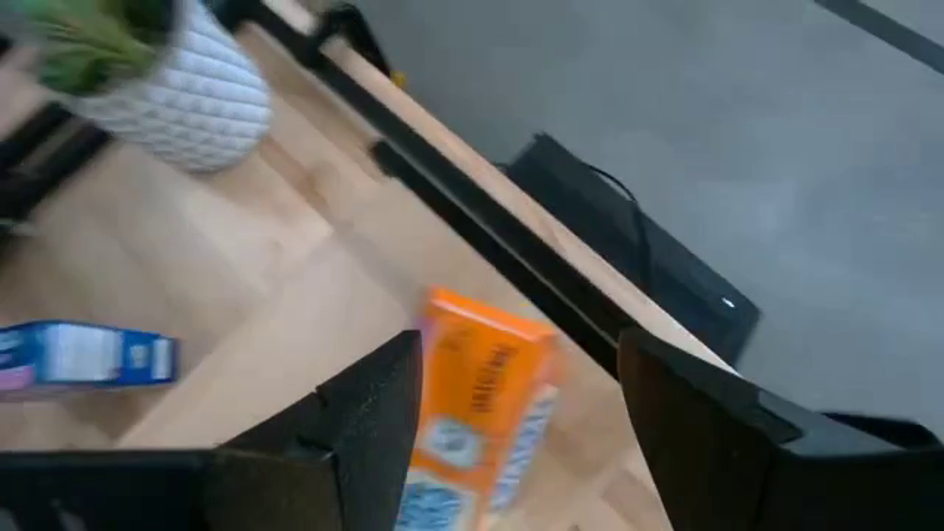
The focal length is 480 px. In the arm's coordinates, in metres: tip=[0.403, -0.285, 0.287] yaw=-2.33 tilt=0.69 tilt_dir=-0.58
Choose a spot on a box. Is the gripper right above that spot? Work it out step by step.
Box: pixel (480, 401)
Where the gripper would land: (527, 356)
Offset right in the picture ≈ -0.012 m
Offset up in the picture ≈ -0.011 m
Picture right, in the arm's axes = (cos(yaw), sin(yaw)) = (cos(-2.33), sin(-2.33)) = (-0.688, -0.725)
Picture up, in the arm's axes = (-sin(yaw), cos(yaw)) = (0.725, -0.688)
Move = offset right × picture right + offset up × picture up = -0.012 × (-0.688, -0.725) + (-0.011) × (0.725, -0.688) = (0.000, 0.016) m
Target = tip + move = (0.403, -0.285) + (0.000, 0.016) = (0.403, -0.269) m
Length of the move = √(0.000² + 0.016²) = 0.016 m
Lined up (within 0.02 m)? 0.016 < 0.02, so yes
